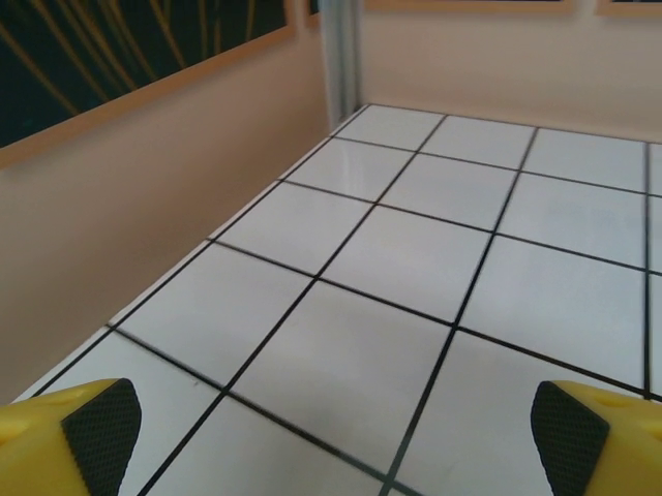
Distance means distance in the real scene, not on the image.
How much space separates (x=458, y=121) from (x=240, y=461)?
415 millimetres

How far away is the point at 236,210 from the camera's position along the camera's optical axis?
443mm

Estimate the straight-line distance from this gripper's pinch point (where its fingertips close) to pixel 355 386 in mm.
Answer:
140

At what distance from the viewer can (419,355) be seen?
0.779 feet

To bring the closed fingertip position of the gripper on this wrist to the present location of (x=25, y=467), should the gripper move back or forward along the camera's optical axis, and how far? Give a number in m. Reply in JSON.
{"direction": "back", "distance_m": 0.031}

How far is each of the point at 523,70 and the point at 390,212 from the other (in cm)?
24.4

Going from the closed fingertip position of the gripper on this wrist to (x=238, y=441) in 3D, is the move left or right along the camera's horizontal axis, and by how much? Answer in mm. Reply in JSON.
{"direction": "left", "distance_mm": 48}

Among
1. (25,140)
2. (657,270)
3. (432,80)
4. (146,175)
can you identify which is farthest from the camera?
(432,80)

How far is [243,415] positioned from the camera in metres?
0.219

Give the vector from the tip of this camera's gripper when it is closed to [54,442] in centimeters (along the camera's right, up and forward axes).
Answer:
(-4.8, 0.2, -2.5)

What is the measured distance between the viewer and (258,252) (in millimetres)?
322

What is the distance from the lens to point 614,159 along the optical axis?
14.92 inches

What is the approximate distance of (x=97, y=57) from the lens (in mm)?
273

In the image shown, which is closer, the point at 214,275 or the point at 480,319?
the point at 480,319

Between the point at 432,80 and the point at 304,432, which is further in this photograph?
the point at 432,80

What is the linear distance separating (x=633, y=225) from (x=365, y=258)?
0.673 ft

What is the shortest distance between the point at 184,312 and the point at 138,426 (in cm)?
19.2

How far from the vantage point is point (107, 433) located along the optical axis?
3.29 inches

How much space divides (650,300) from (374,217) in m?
0.195

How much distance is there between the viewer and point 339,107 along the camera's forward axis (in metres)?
0.534

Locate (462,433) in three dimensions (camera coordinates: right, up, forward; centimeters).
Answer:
(6.6, -9.1, 20.2)

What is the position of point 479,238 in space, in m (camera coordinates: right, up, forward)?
(0.115, 0.009, 0.312)

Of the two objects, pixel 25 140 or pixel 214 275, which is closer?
pixel 25 140

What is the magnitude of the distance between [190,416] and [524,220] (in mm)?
277

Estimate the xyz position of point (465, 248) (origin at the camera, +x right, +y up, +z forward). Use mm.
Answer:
(102, 1, 305)

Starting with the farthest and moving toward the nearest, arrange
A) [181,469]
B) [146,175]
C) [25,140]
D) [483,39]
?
[483,39] → [146,175] → [25,140] → [181,469]

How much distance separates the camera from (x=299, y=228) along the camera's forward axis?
340 millimetres
